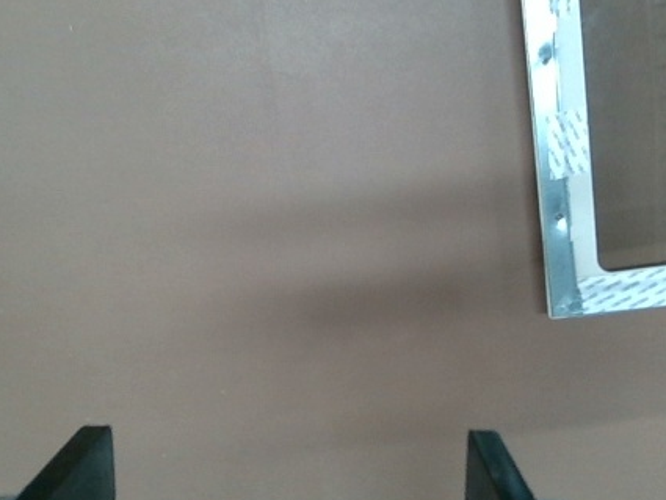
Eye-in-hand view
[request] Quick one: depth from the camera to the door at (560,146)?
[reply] It's about 45.2 cm away.
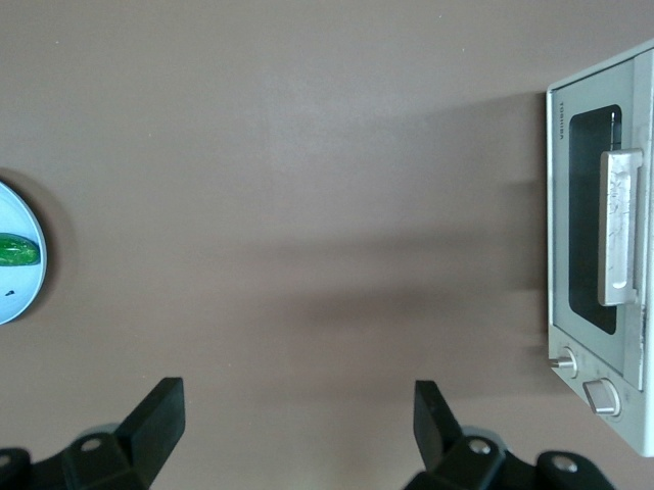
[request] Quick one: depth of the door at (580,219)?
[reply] It's about 43.1 cm away.
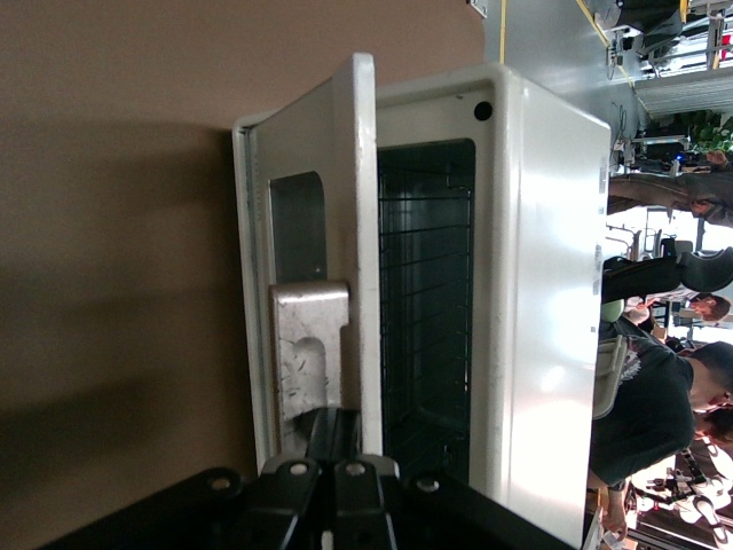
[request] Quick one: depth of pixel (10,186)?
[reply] It's about 21.5 cm away.
